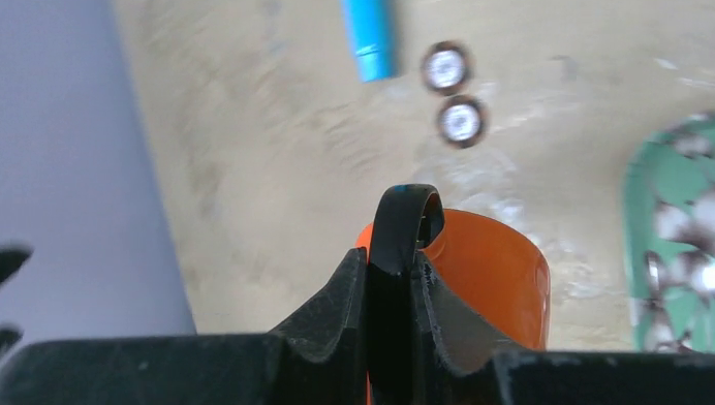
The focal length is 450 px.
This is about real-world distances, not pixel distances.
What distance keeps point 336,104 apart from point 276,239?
0.631ft

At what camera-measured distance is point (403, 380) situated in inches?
4.45

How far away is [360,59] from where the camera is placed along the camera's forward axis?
1.158ft

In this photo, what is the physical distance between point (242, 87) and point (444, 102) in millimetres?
265

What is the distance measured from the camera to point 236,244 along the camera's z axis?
60.1 centimetres

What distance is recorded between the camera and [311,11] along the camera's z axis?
41.4 centimetres

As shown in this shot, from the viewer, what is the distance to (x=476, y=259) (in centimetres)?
15.8

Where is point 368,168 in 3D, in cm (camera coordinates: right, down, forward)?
(1.1, -3.1, 41.1)

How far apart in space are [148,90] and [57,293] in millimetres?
320

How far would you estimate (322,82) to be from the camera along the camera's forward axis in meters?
0.425

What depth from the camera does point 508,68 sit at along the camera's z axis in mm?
300

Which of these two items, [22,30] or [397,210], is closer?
[397,210]

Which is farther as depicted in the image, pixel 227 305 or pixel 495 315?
pixel 227 305

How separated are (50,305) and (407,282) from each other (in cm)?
72.0

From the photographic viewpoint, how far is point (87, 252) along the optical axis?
70.2 centimetres

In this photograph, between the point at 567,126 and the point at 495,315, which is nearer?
the point at 495,315

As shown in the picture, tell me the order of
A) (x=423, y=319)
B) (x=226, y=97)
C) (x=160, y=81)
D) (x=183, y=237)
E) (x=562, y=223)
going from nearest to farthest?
1. (x=423, y=319)
2. (x=562, y=223)
3. (x=226, y=97)
4. (x=160, y=81)
5. (x=183, y=237)

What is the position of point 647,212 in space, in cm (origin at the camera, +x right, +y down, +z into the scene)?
(17.5, 0.6, 25.6)

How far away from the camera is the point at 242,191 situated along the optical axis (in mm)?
562

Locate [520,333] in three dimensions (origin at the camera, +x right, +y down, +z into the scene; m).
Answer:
(0.055, 0.044, 0.145)

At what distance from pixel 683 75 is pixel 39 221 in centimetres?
76.5

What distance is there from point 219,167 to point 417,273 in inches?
20.01

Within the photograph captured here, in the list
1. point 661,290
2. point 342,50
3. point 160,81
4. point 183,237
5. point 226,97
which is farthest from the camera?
point 183,237
